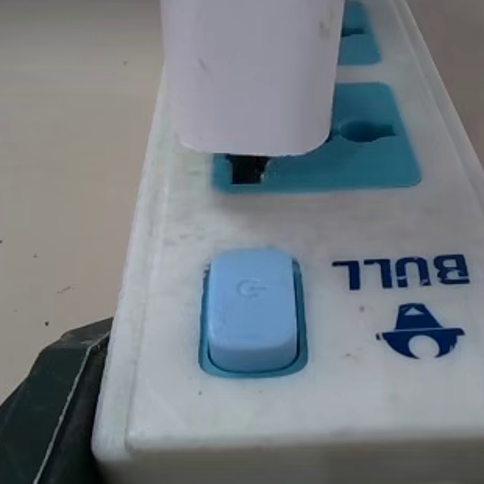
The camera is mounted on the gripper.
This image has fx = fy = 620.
the blue switch at x=250, y=311 aperture needed - 1.2 cm
depth at the charger at x=249, y=28 - 7.4 cm
the blue switch at x=250, y=311 distance from lens - 7.3 cm
